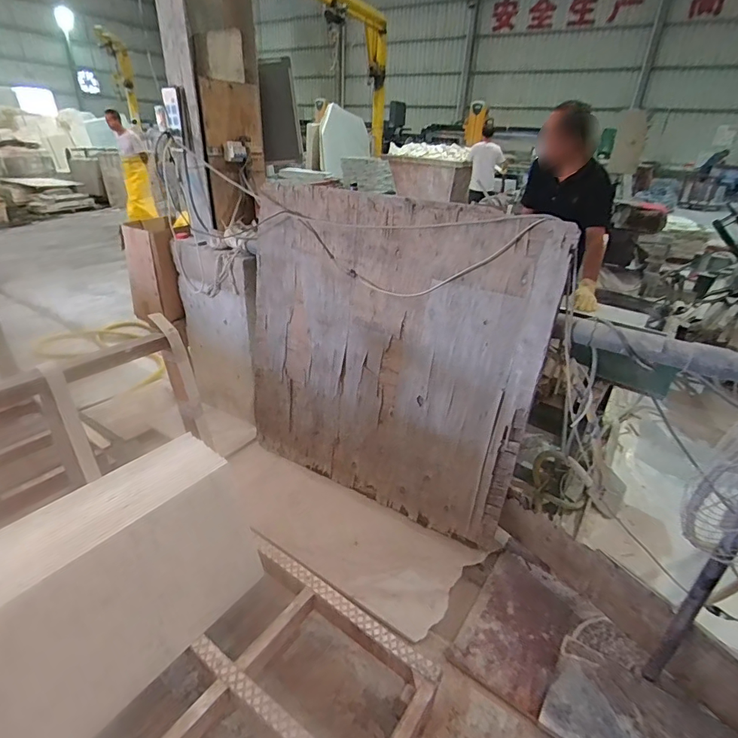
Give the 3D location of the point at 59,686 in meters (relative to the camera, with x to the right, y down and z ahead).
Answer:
(-0.645, 0.662, 0.895)

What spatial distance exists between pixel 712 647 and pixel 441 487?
832mm

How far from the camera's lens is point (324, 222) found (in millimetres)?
1557

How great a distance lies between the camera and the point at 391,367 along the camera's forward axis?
158.3cm

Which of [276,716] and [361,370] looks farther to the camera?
[361,370]

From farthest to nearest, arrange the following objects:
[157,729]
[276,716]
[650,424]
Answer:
[650,424], [157,729], [276,716]

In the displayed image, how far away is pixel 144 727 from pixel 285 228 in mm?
1556

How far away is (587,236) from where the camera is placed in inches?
83.47

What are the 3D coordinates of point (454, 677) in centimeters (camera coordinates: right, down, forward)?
(24.7, 89.1, 124.0)

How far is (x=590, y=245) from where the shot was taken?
207.7 cm

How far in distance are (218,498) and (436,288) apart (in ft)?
3.022

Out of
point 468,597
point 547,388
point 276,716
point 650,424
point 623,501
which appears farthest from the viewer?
point 650,424

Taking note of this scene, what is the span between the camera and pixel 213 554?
1.198m

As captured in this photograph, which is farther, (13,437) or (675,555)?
(13,437)

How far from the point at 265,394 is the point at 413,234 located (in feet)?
3.250

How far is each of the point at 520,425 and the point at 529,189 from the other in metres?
1.449

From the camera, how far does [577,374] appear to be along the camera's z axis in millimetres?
1345

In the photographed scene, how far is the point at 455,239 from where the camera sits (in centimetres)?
133.6

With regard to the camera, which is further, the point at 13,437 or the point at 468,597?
the point at 13,437

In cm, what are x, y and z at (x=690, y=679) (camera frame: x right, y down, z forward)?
(85.2, 82.4, 113.9)

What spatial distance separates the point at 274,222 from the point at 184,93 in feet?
2.042

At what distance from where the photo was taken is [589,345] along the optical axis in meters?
1.289

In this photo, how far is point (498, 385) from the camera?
1.365 metres
